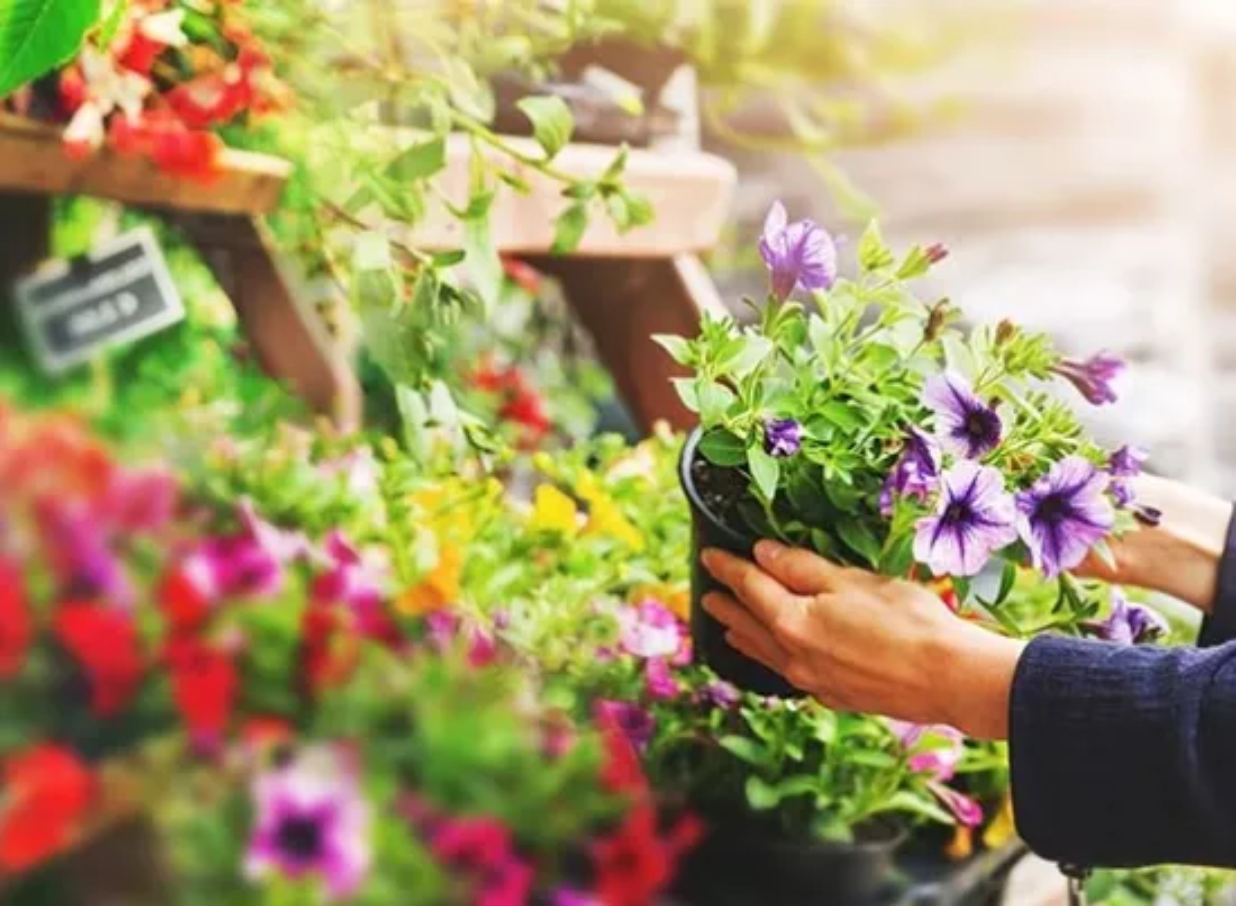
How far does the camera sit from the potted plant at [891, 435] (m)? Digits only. 1.23
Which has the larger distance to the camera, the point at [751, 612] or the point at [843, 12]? point at [843, 12]
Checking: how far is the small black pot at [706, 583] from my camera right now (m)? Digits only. 1.30
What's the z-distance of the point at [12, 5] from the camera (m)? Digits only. 1.16
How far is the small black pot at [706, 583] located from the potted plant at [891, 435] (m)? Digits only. 0.13
